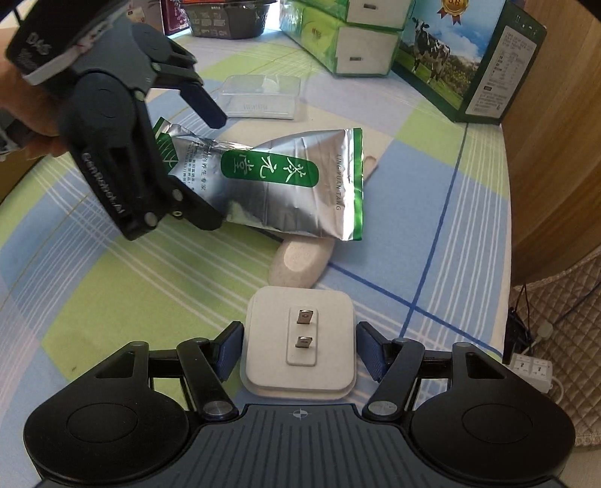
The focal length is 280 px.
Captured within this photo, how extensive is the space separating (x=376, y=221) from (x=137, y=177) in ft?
0.562

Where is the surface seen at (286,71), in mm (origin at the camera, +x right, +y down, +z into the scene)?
(-19, -263, 330)

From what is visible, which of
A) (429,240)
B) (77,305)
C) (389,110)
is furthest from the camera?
(389,110)

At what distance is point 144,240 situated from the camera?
193 mm

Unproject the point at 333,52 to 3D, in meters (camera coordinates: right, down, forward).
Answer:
(0.045, -0.275, 0.296)

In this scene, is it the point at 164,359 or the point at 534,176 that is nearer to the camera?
the point at 164,359

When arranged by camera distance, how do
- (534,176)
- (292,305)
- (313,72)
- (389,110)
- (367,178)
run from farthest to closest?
(534,176), (313,72), (389,110), (367,178), (292,305)

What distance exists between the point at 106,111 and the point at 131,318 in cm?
13.1

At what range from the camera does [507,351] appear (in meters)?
0.430

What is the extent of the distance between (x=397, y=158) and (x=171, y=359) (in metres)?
0.257

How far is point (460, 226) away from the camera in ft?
0.723

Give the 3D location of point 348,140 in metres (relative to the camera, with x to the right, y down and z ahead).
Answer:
(0.034, -0.083, 0.182)

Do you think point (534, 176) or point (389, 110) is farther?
point (534, 176)

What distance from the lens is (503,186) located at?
25.6 centimetres

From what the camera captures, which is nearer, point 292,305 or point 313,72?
point 292,305

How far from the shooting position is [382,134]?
0.271 m

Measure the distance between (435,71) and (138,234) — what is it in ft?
1.310

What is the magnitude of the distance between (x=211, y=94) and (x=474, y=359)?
0.362 meters

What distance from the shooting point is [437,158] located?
0.860 feet

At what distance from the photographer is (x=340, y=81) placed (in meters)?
0.326

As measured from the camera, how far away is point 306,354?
0.120 m

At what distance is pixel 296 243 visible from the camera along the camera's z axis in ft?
0.596

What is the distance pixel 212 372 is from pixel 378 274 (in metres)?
0.146
